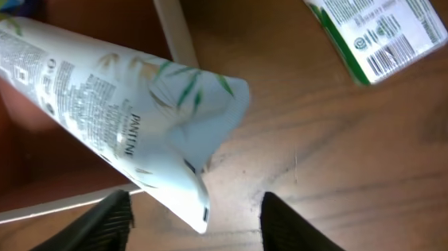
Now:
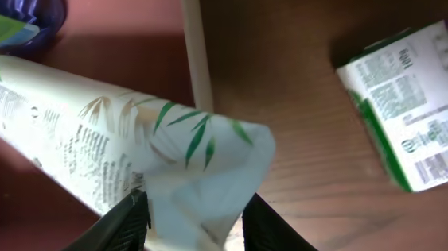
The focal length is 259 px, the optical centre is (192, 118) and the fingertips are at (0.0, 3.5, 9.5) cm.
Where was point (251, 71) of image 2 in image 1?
[221, 6]
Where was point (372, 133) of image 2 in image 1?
[333, 41]
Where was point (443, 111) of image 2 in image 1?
[387, 7]
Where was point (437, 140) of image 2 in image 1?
[384, 34]
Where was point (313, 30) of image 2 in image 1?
out of view
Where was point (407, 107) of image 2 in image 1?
[356, 8]
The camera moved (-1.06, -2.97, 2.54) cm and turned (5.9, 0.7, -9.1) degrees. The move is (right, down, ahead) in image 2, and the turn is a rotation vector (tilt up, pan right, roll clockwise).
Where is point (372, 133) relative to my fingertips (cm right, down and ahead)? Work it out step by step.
Same point in image 1: (333, 41)
Lens distortion: small
Corrected for the turn = (333, 41) rotated by (-5.9, -0.7, 9.1) degrees = (334, 92)
Disparity in y = 92 − 133 = -41 px
Pixels from centre = 92 − 118 = -26 px
Depth = (focal length × move down − pixels from centre × move ahead) / disparity = (259 × (-2.97) − (-26) × 2.54) / (-41) = (-769.23 − (-66.04)) / (-41) = -703.19 / (-41) = 17.2 cm
Right of the camera ≈ 12.1 cm
Down from the camera ≈ 1.1 cm
Offset = (right, down, depth) − fingertips = (12.1, 1.1, 17.2) − (0.0, 3.5, 9.5) = (12.1, -2.4, 7.7) cm
Between the fingers? no
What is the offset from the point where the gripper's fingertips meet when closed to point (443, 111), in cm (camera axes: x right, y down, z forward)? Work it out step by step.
Same point in image 1: (387, 7)
Lens distortion: small
Corrected for the turn = (387, 7) rotated by (-5.9, -0.7, 9.1) degrees = (388, 68)
Disparity in x = 388 − 443 = -55 px
Pixels from centre = 388 − 192 = 196 px
Depth = (focal length × move right − pixels from centre × move ahead) / disparity = (259 × (-1.06) − 196 × 2.54) / (-55) = (-274.54 − 497.84) / (-55) = -772.38 / (-55) = 14.0 cm
Right of the camera = (x − centre x) × depth / focal length = (443 − 192) × 14.0 / 259 = 13.6 cm
Down from the camera = (y − centre y) × depth / focal length = (111 − 118) × 14.0 / 259 = -0.4 cm
Offset = (right, down, depth) − fingertips = (13.6, -0.4, 14.0) − (0.0, 3.5, 9.5) = (13.6, -3.9, 4.5) cm
Between the fingers? no
